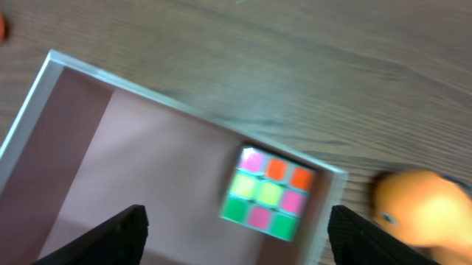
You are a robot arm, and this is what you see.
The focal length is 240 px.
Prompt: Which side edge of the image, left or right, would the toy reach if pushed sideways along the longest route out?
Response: left

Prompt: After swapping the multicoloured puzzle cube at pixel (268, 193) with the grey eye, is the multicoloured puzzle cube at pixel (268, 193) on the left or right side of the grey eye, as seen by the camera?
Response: right

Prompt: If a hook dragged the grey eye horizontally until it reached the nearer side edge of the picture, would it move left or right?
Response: right

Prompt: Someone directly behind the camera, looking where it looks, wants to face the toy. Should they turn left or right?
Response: right

